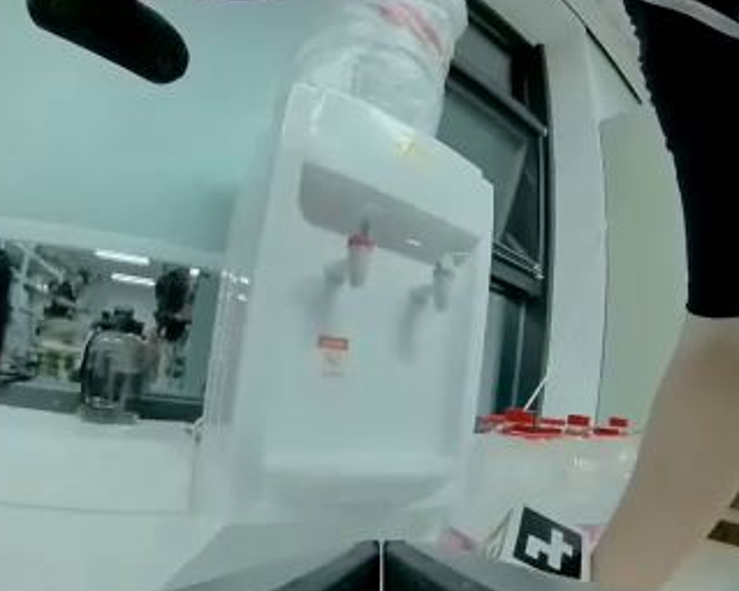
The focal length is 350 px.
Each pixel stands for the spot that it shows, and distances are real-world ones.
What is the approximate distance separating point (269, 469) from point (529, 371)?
1532 millimetres

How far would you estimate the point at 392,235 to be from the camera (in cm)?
43.5

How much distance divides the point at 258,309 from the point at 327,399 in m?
0.124

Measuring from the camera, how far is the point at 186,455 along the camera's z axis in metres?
0.529

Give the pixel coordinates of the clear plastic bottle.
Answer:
(390, 19)

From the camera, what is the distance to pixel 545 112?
1.893 meters

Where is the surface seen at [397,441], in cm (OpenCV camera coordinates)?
(3.5, 18.0, 40.6)

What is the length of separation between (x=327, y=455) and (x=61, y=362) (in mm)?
903

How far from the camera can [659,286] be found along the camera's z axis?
118.0cm

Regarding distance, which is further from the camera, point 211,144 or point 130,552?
point 211,144

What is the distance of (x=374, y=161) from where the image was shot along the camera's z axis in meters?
0.400

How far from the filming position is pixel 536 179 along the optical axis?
180.1 cm

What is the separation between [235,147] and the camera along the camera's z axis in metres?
1.069

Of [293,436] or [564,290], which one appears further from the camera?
[564,290]

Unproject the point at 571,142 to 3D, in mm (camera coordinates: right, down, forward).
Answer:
(1064, -867, 1730)

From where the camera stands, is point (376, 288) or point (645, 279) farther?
point (645, 279)

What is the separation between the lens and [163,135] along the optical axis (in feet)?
3.118

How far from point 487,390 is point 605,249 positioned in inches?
34.84
